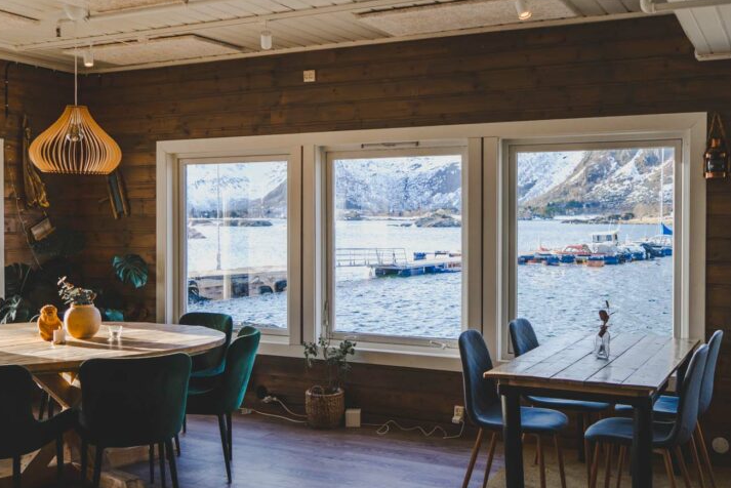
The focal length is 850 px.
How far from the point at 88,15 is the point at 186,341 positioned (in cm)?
216

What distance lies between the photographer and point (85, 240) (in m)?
7.15

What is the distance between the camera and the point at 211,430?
5.93 m

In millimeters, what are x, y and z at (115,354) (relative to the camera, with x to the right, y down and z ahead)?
(-1273, 561, 4304)

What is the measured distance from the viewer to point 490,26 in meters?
5.54

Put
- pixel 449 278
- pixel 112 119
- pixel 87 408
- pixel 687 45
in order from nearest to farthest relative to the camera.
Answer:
pixel 87 408
pixel 687 45
pixel 449 278
pixel 112 119

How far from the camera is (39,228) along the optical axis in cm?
687

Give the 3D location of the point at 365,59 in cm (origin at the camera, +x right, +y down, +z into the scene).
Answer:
(0, -133, 610)

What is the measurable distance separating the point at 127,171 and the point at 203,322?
1887 mm

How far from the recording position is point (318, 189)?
6366 millimetres

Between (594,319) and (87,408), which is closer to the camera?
(87,408)

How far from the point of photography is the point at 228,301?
688cm

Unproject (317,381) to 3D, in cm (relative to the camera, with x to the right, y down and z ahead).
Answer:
(-36, 103, 634)

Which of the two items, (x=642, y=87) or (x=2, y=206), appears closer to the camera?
(x=642, y=87)

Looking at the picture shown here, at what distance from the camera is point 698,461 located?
4.57 meters

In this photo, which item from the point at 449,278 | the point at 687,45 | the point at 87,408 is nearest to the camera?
the point at 87,408

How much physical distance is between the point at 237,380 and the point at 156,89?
3152 millimetres

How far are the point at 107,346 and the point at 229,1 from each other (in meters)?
2.09

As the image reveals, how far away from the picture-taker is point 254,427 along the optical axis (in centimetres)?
603

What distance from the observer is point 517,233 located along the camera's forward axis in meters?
5.79

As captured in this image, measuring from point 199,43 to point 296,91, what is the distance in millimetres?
827

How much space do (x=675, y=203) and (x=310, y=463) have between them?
2764 mm

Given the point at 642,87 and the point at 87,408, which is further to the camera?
the point at 642,87
